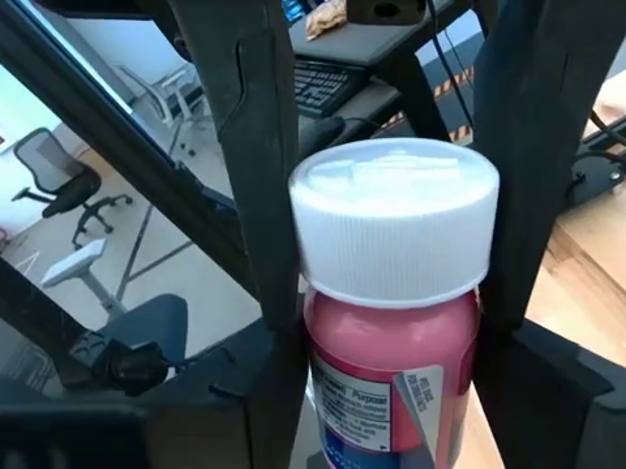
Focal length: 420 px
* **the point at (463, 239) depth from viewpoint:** 2.7 inches
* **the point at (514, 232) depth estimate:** 2.9 inches
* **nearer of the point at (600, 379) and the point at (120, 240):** the point at (600, 379)
